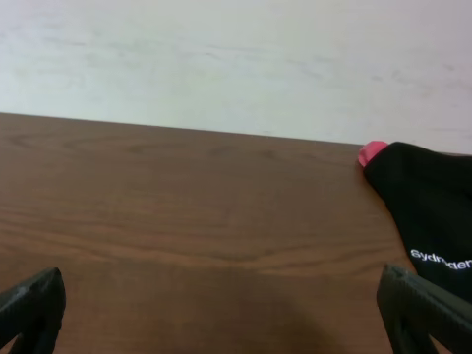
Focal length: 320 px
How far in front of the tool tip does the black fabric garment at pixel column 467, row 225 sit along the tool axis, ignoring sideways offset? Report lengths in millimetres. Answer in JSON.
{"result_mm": 249}

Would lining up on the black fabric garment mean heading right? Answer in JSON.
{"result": true}

